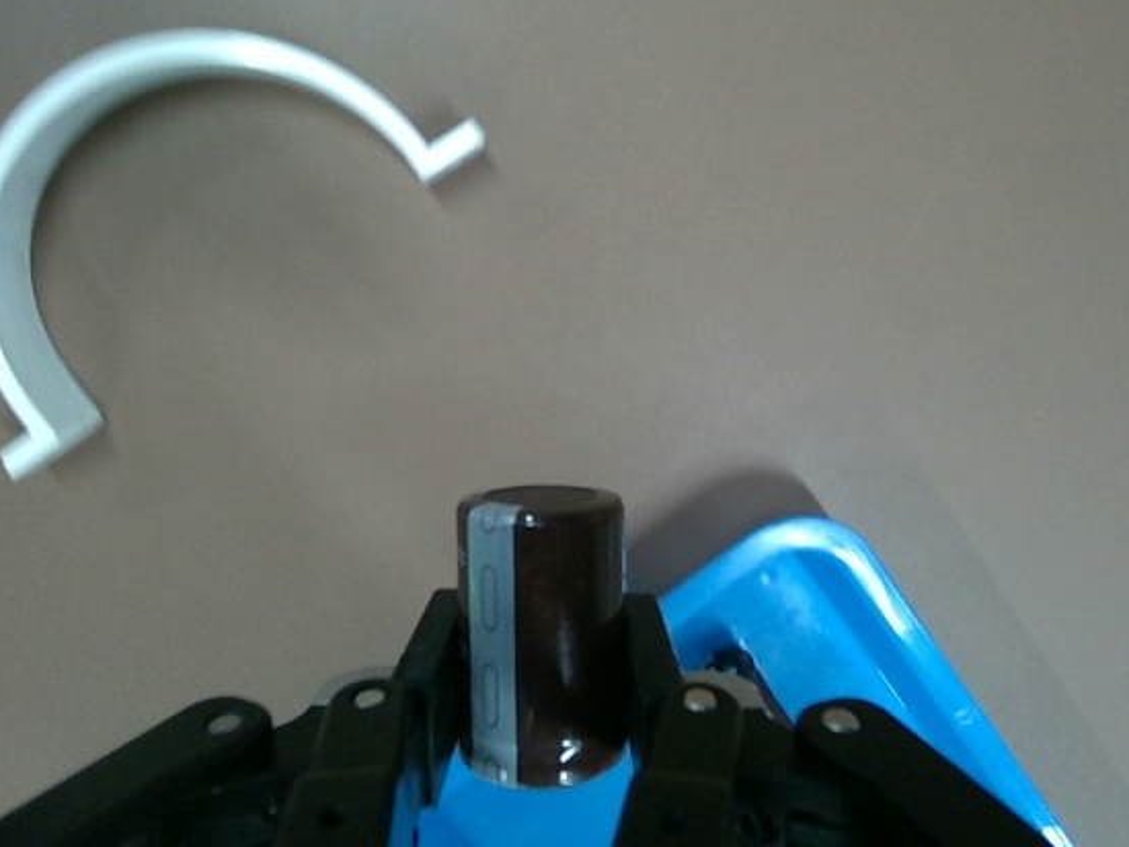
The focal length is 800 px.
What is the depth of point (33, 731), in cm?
31.4
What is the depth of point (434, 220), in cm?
29.5
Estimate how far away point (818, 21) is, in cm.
30.0
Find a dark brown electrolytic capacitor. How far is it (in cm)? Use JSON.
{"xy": [540, 560], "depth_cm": 13.0}
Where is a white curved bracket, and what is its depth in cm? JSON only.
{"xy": [58, 415], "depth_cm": 27.5}
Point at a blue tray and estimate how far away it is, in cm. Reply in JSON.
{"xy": [801, 595], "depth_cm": 34.6}
